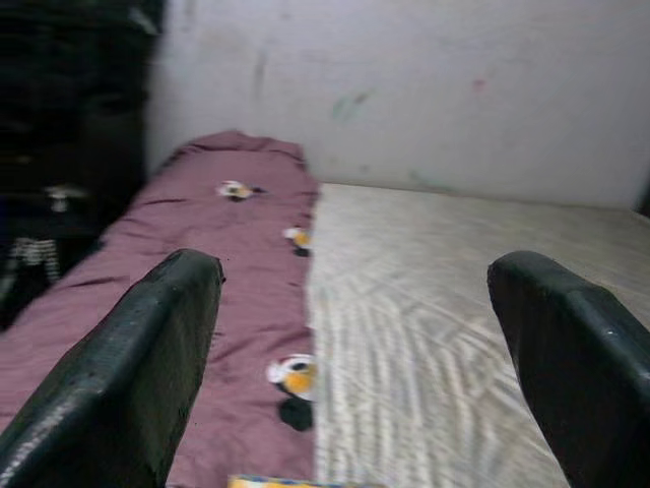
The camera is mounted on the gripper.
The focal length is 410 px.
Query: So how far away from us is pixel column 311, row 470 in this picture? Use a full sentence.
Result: The range from the camera to pixel column 311, row 470 is 18 in.
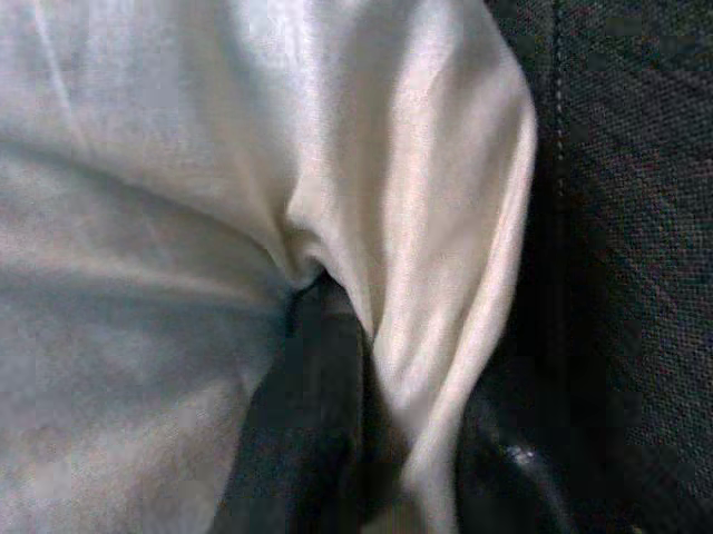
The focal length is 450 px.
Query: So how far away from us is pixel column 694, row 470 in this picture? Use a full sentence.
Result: The range from the camera to pixel column 694, row 470 is 3 in.
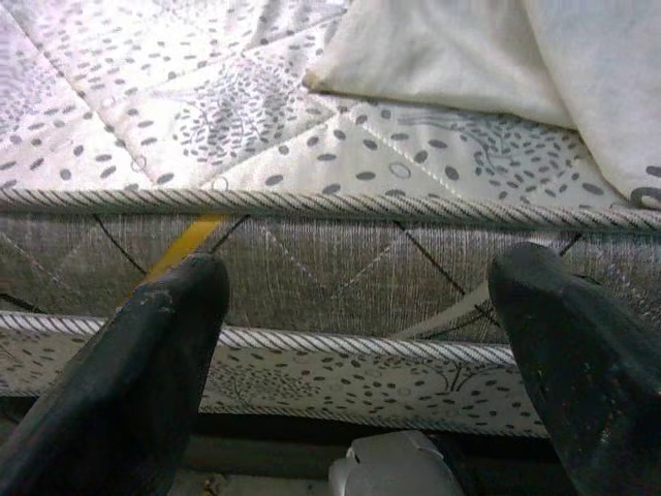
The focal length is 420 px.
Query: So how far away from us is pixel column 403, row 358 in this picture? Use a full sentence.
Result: The range from the camera to pixel column 403, row 358 is 8 in.
